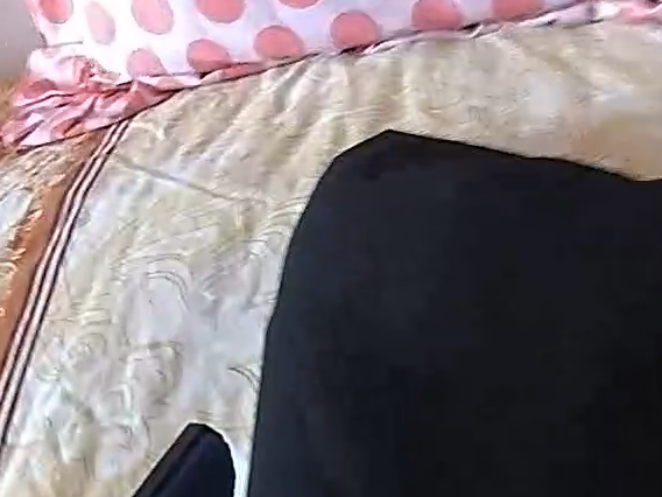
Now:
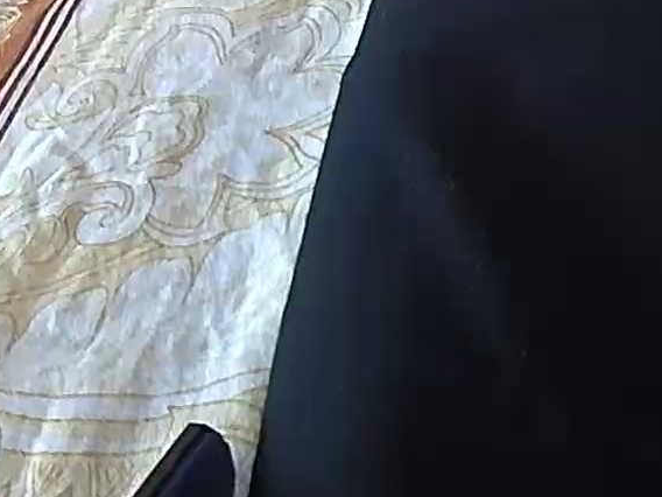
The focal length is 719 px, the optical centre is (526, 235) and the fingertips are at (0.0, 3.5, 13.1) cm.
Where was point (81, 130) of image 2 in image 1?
[83, 379]
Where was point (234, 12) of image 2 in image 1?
[191, 255]
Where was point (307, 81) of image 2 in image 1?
[257, 315]
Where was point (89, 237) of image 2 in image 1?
[104, 474]
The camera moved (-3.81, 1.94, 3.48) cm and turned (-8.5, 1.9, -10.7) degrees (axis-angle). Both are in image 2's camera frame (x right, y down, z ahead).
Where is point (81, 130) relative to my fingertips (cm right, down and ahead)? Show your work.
Same point in image 1: (83, 379)
Lens distortion: too large to triangulate
Estimated depth ≈ 18.0 cm
Right of the camera ≈ -13.1 cm
Down from the camera ≈ -3.1 cm
Offset = (right, down, depth) − fingertips = (-13.1, -3.1, 18.0) − (0.0, 3.5, 13.1) = (-13.1, -6.6, 4.9) cm
Between the fingers? no
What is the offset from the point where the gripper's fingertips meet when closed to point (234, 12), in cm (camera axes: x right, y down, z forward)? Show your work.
Same point in image 1: (191, 255)
Lens distortion: too large to triangulate
Estimated depth ≈ 21.9 cm
Right of the camera ≈ -9.8 cm
Down from the camera ≈ -7.5 cm
Offset = (right, down, depth) − fingertips = (-9.8, -7.5, 21.9) − (0.0, 3.5, 13.1) = (-9.8, -11.0, 8.8) cm
Between the fingers? no
